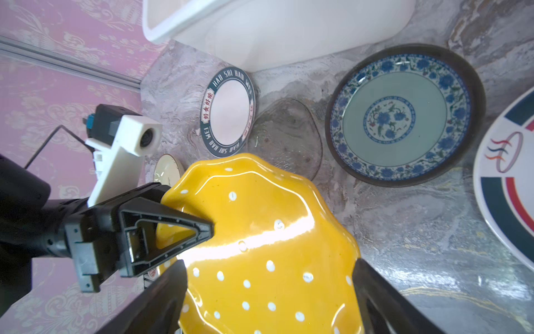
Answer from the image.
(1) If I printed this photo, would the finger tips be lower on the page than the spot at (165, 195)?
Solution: Yes.
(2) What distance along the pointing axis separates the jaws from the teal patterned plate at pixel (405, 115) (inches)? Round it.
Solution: Around 6 inches to go.
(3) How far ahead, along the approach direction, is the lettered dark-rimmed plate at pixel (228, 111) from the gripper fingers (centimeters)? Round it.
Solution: 36 centimeters along the approach axis.
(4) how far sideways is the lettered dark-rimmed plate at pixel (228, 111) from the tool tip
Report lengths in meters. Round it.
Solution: Approximately 0.09 meters left.
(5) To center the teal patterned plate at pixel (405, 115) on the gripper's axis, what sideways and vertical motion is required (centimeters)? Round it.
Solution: The sideways and vertical offset from the gripper's axis to the teal patterned plate at pixel (405, 115) is 16 centimeters right and 4 centimeters up.
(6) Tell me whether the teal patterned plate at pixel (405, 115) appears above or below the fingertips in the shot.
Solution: The teal patterned plate at pixel (405, 115) appears above the fingertips in the shot.
